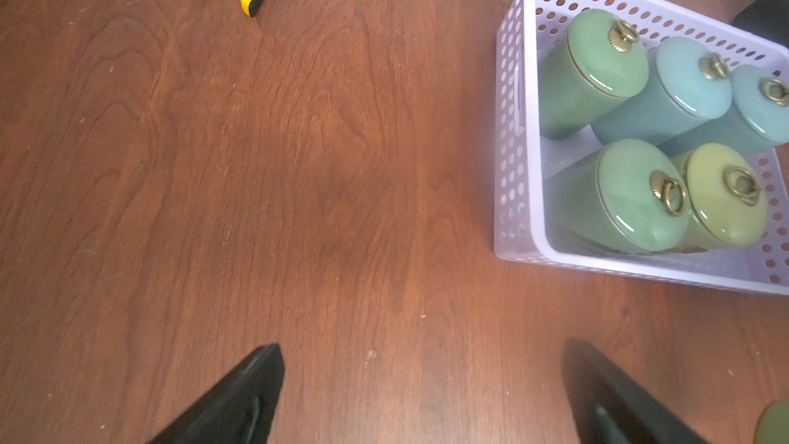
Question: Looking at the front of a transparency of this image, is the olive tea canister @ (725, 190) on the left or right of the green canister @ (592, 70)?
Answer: right

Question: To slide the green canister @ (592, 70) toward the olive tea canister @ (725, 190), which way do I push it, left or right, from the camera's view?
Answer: right

